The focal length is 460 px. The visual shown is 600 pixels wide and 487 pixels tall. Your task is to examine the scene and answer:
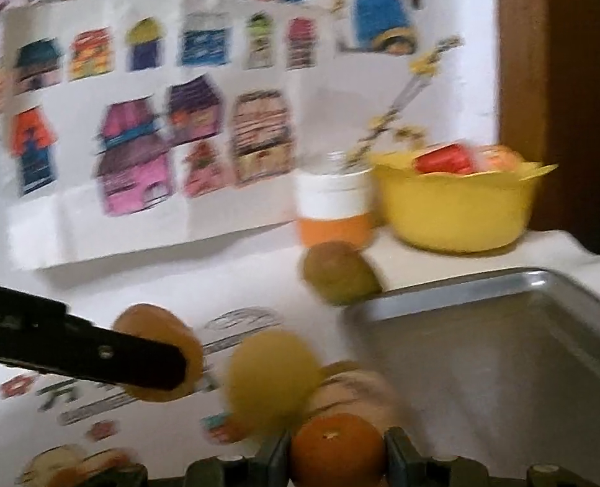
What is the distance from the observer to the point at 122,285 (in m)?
0.456

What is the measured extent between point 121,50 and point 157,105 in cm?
6.9

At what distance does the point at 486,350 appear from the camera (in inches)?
11.82

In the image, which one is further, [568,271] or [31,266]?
[568,271]

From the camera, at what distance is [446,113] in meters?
0.643

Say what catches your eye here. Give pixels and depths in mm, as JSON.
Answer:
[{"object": "orange mandarin", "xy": [337, 458], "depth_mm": 120}, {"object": "metal tray", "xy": [550, 372], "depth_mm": 262}, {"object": "yellow round fruit", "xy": [273, 384], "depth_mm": 220}]

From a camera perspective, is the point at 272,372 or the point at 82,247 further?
the point at 82,247

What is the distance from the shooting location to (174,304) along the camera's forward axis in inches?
16.41

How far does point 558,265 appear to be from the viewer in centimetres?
45.9

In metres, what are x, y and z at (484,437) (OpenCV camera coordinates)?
(0.100, 0.102, 0.220)

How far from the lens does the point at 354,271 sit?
1.240 ft

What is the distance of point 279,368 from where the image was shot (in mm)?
224

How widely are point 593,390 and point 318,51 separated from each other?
45.3 cm

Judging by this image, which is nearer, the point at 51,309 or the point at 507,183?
the point at 51,309

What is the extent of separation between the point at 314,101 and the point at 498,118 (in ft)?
0.870

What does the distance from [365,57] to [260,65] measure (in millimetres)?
145

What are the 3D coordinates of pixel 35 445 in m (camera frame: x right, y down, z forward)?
(-0.168, 0.115, 0.233)

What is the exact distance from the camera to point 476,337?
12.45 inches
